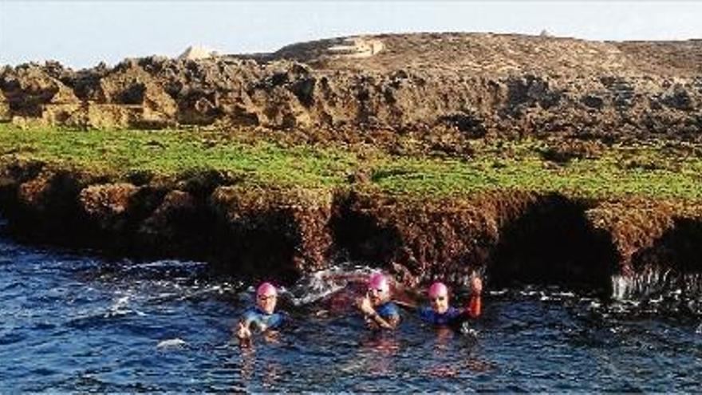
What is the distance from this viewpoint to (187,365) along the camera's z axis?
1611cm

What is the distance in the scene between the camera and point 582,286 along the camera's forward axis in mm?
20391

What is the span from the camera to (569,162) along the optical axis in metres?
26.9

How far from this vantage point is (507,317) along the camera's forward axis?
61.5 feet

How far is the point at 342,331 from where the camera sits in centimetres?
1816

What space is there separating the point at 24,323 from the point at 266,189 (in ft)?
20.2

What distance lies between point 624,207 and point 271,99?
2387 cm

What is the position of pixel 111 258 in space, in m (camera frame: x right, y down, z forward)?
(-6.14, 1.55, 24.47)

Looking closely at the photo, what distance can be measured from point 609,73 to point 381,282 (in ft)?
152

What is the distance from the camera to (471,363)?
16156 millimetres

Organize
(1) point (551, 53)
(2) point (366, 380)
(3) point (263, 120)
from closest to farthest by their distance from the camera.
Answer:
(2) point (366, 380) < (3) point (263, 120) < (1) point (551, 53)

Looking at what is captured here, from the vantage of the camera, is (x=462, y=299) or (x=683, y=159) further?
(x=683, y=159)

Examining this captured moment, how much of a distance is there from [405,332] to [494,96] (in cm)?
3635

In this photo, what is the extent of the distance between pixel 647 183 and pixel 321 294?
340 inches

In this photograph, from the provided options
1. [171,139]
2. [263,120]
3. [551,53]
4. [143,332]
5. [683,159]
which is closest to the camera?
[143,332]

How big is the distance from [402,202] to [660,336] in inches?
254

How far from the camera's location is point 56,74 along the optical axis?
50188mm

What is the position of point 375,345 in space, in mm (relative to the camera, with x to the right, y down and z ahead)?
(439, 2675, 17219)

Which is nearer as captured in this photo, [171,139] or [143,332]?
[143,332]

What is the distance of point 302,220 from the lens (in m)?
20.9

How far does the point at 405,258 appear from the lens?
67.1 feet

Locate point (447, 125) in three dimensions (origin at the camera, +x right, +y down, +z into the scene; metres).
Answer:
(3.92, -2.90, 38.62)

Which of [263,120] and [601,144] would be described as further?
[263,120]
